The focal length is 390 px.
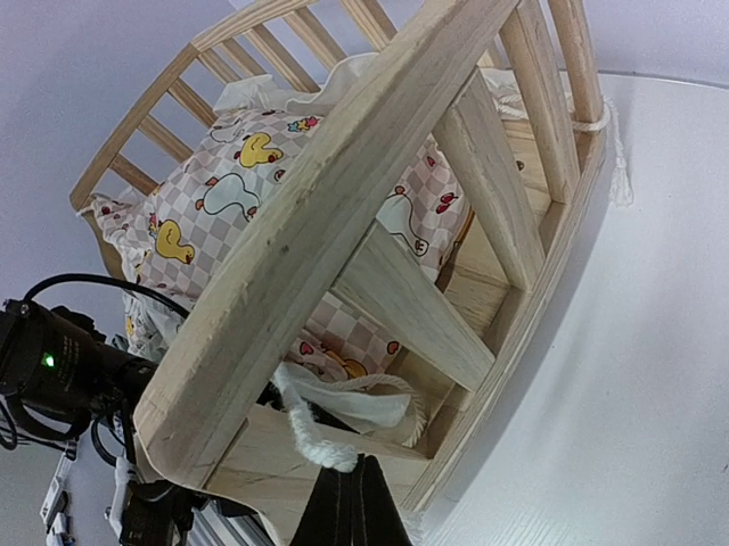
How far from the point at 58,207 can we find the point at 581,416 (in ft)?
2.837

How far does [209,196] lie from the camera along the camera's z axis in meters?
0.321

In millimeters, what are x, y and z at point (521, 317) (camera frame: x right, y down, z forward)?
(103, 28, 230)

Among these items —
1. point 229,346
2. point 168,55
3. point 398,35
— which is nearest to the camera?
point 229,346

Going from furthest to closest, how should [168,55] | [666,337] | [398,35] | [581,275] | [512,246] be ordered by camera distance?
[168,55], [581,275], [666,337], [512,246], [398,35]

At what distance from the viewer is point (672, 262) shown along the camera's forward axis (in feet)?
0.923

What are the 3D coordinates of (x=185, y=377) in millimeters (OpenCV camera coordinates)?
(-42, 25, 87)

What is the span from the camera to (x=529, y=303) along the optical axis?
0.761 ft

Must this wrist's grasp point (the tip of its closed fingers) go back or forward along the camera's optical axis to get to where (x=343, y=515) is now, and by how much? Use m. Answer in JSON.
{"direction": "back", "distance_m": 0.025}

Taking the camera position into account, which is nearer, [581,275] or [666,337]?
[666,337]

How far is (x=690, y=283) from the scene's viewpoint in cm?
26.3

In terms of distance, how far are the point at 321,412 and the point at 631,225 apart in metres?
0.336

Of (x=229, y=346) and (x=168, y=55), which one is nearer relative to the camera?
(x=229, y=346)

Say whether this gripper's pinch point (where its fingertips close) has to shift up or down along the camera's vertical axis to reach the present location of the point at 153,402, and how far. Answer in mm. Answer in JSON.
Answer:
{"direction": "up", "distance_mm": 18}

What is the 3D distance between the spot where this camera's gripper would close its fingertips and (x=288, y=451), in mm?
36

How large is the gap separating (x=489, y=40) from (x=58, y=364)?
25.4 cm

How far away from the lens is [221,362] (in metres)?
0.092

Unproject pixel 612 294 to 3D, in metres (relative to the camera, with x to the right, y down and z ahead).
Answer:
(0.234, 0.019, 0.306)

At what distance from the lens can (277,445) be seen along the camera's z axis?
11.6 cm

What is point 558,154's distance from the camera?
0.205 metres

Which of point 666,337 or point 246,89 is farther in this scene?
point 246,89

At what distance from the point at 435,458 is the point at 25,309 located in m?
0.255

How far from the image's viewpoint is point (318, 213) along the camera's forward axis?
9.8 centimetres

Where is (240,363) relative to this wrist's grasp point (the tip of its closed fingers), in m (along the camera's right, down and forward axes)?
(-0.029, -0.029, 0.003)

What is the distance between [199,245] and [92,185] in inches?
11.16

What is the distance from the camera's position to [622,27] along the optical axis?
1.176 ft

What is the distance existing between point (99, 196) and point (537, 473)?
61.8 cm
